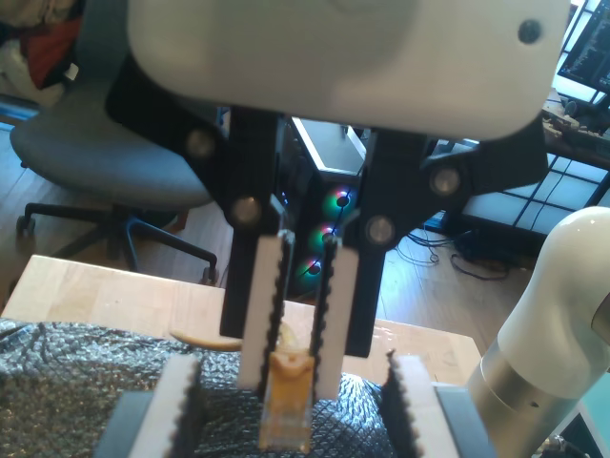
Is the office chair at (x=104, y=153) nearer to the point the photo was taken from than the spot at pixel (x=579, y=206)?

yes

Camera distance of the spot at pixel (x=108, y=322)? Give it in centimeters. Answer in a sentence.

From the lens, the spot at pixel (x=108, y=322) is about 65 centimeters away.

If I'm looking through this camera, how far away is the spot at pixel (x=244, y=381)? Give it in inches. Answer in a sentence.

From where the picture was taken, the spot at pixel (x=244, y=381) is about 5 inches away.

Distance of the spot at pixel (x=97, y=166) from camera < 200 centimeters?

yes

